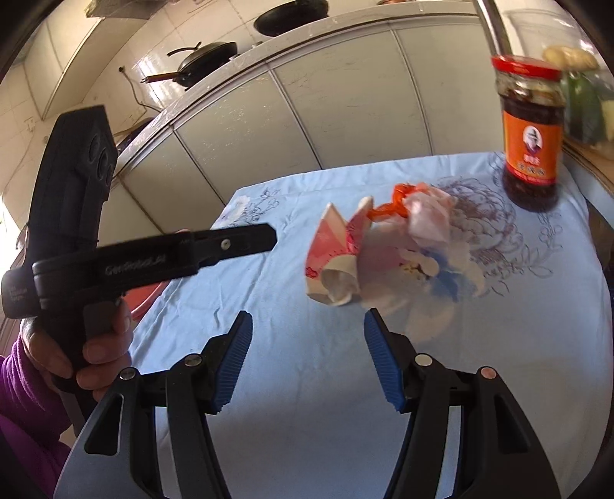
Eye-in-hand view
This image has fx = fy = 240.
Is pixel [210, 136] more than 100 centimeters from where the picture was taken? No
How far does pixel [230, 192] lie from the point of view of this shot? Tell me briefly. The camera sees pixel [230, 192] at a depth of 83.3 centimeters.
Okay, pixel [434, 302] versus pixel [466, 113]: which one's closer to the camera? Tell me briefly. Looking at pixel [434, 302] and pixel [466, 113], what sits nearer the lens is pixel [434, 302].
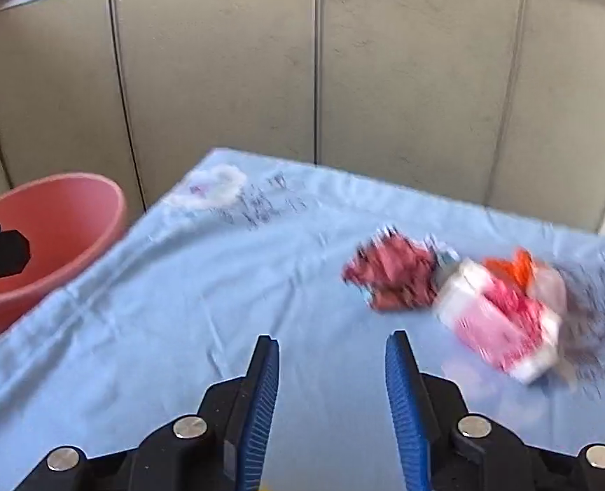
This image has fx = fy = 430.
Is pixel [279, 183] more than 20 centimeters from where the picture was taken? Yes
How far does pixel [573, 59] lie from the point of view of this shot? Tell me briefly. The camera sees pixel [573, 59] at a depth of 70.9 centimeters.
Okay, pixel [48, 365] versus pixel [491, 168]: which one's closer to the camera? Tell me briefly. Looking at pixel [48, 365] and pixel [491, 168], what sits nearer the lens is pixel [48, 365].
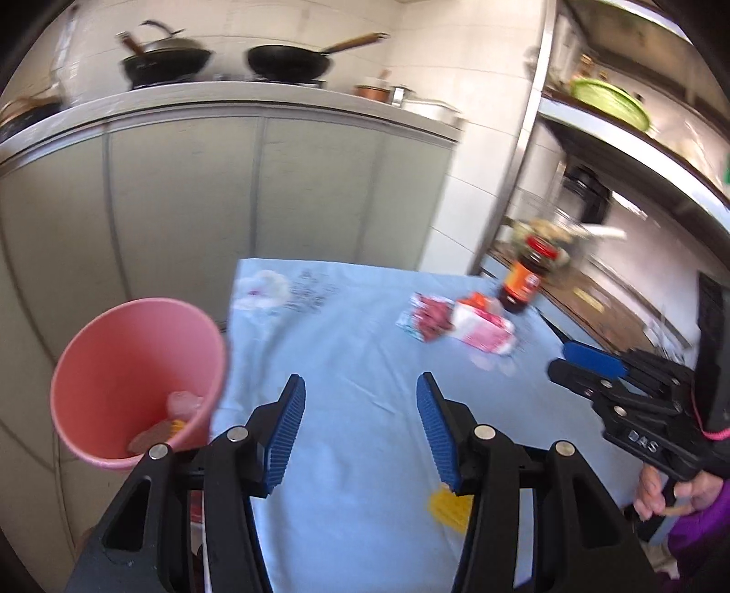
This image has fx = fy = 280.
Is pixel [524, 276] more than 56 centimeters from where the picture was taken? No
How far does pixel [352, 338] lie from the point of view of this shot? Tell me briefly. The camera sees pixel [352, 338] at a depth of 32.7 centimeters.
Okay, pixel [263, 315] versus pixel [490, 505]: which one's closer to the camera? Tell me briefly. Looking at pixel [263, 315] and pixel [490, 505], what sits nearer the lens is pixel [490, 505].
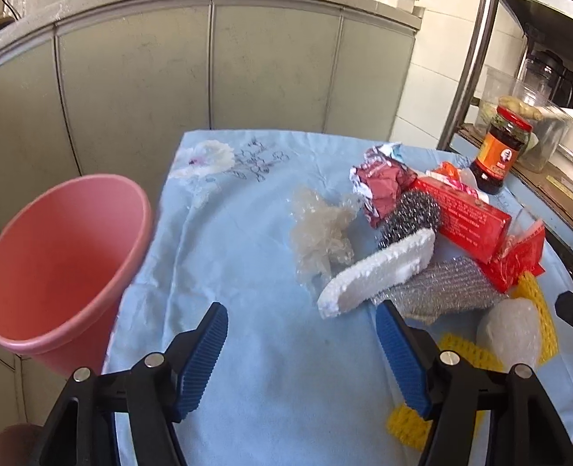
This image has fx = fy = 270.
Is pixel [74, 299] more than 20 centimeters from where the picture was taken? Yes
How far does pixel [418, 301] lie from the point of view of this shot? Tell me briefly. The camera sees pixel [418, 301] at a depth of 17.2 centimeters.
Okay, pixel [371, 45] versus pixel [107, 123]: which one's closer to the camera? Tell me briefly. Looking at pixel [371, 45] and pixel [107, 123], what sits nearer the lens is pixel [107, 123].
